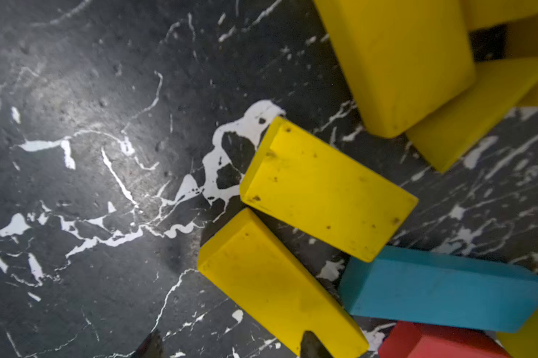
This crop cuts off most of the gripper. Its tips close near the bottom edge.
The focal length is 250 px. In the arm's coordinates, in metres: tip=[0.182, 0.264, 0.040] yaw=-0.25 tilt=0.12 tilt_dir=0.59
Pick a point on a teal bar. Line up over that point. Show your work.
Teal bar: pixel (443, 286)
Going straight down, the gripper lands at: (230, 290)
Gap right in the picture ≈ 0.093 m
Gap up in the picture ≈ 0.012 m
Picture right, in the arm's axes = (cos(yaw), sin(yaw)) = (cos(-0.25), sin(-0.25)) = (0.969, -0.247)
Picture up, in the arm's axes = (-sin(yaw), cos(yaw)) = (0.247, 0.969)
Move = gap right × picture right + gap up × picture up = 0.093 × (0.969, -0.247) + 0.012 × (0.247, 0.969) = (0.093, -0.011) m
New position = tip + move = (0.182, 0.264) + (0.093, -0.011) = (0.275, 0.253) m
Distance to move = √(0.093² + (-0.011)²) = 0.094 m
Lined up before the move (within 0.02 m)? 0.094 ≥ 0.02, so no
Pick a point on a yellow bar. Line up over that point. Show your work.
Yellow bar: pixel (271, 283)
Going straight down, the gripper lands at: (230, 290)
Gap right in the picture ≈ 0.016 m
Gap up in the picture ≈ 0.017 m
Picture right, in the arm's axes = (cos(yaw), sin(yaw)) = (cos(-0.25), sin(-0.25)) = (0.969, -0.247)
Picture up, in the arm's axes = (-sin(yaw), cos(yaw)) = (0.247, 0.969)
Move = gap right × picture right + gap up × picture up = 0.016 × (0.969, -0.247) + 0.017 × (0.247, 0.969) = (0.020, 0.013) m
New position = tip + move = (0.182, 0.264) + (0.020, 0.013) = (0.202, 0.277) m
Distance to move = √(0.020² + 0.013²) = 0.024 m
Lined up before the move (within 0.02 m)? 0.024 ≥ 0.02, so no
